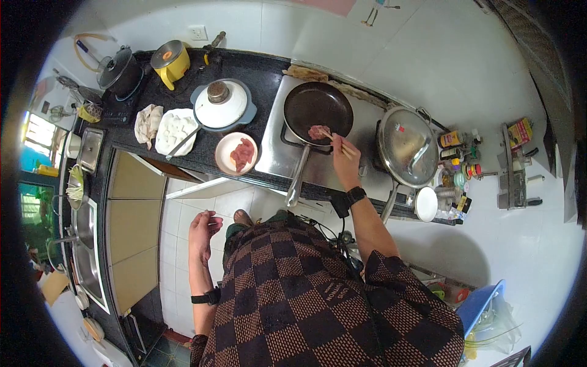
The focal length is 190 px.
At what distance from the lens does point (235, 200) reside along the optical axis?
4.547ft

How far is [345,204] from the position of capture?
1.585 ft

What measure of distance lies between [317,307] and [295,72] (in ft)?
2.692

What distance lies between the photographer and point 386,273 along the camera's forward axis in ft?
0.977

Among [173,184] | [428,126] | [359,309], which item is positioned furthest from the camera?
[173,184]

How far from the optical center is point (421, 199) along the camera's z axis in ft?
2.938

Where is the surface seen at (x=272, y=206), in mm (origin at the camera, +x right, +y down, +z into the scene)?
(-261, 191, 1424)

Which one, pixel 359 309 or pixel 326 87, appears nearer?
pixel 359 309

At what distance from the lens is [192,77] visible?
2.152ft

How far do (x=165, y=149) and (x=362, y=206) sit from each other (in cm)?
76.6

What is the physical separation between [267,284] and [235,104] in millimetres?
556

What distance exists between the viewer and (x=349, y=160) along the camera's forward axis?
509 mm

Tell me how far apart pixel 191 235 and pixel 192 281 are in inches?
4.71

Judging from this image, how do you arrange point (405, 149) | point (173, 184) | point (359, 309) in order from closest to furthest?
point (359, 309), point (405, 149), point (173, 184)

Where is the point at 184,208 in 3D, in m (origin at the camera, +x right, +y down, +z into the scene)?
(-0.975, 0.208, 1.256)

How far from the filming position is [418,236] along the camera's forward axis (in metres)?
1.213

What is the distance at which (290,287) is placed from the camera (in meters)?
0.267

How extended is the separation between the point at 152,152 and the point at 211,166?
0.321 meters

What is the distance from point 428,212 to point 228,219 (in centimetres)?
132.4

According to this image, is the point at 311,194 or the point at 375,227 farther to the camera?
the point at 311,194

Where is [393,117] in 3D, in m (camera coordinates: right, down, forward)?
(0.334, -0.250, 0.641)

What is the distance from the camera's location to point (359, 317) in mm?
187

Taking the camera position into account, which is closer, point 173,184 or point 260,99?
point 260,99
